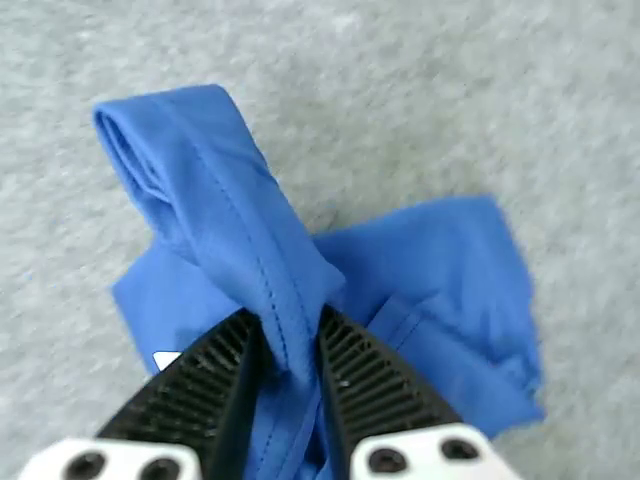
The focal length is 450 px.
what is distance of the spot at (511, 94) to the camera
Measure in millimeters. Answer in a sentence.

It's roughly 252 millimetres from the lens.

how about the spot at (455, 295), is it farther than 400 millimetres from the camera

No.

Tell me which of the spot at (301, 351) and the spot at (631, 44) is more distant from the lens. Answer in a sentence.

The spot at (631, 44) is more distant.

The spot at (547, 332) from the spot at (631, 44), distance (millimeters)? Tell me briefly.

Roughly 173 millimetres in a straight line.

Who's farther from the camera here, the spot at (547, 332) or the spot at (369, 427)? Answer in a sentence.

The spot at (547, 332) sits farther back.

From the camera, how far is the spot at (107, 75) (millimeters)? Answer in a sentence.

I'd say 244 millimetres.

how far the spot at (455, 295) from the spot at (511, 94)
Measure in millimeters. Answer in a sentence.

They're about 127 millimetres apart.

